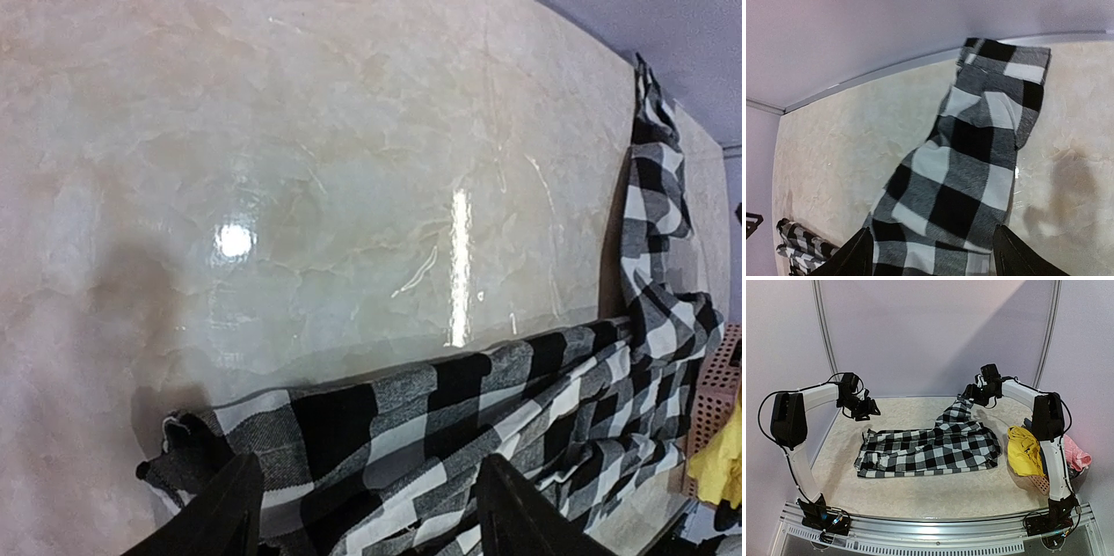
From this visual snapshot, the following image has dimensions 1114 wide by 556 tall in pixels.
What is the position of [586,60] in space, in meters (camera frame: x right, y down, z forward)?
(0.212, -0.205, 0.304)

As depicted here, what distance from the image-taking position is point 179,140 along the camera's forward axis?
0.540 feet

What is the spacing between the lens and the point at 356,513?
158 millimetres

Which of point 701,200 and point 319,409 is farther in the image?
point 701,200

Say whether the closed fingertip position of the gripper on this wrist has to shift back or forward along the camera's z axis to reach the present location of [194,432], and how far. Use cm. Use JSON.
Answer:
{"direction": "forward", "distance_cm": 4.6}

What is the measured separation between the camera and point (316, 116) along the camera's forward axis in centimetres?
19.3

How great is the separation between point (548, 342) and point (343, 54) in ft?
0.729

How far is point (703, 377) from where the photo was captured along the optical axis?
426 mm

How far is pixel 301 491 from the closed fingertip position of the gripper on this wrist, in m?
0.081

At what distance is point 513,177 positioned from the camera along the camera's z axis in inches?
9.98

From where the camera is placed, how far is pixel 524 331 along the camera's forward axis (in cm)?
25.9

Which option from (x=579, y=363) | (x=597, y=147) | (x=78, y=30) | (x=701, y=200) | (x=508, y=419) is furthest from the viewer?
(x=701, y=200)

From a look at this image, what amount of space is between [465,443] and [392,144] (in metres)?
0.167

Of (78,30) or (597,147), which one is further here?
(597,147)

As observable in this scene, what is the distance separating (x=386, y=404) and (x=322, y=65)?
0.179 m

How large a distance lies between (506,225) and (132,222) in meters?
0.221

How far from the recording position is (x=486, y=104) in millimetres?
243

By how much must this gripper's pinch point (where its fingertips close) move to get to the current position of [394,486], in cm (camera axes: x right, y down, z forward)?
(1.2, 4.7, 7.3)

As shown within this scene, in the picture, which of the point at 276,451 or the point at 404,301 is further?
the point at 404,301

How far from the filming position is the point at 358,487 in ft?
0.611

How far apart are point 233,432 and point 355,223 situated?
11.8 centimetres

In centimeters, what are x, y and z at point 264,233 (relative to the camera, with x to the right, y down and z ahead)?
(-4.9, -1.8, 18.4)

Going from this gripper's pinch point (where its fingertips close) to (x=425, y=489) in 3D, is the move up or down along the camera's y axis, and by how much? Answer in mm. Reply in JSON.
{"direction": "down", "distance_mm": 53}

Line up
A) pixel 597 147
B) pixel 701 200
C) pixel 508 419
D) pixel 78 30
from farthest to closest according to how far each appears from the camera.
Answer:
pixel 701 200, pixel 597 147, pixel 508 419, pixel 78 30

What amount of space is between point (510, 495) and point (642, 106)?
0.454m

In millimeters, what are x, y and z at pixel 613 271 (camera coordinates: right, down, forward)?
(223, 0, 313)

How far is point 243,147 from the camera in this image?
17.8 centimetres
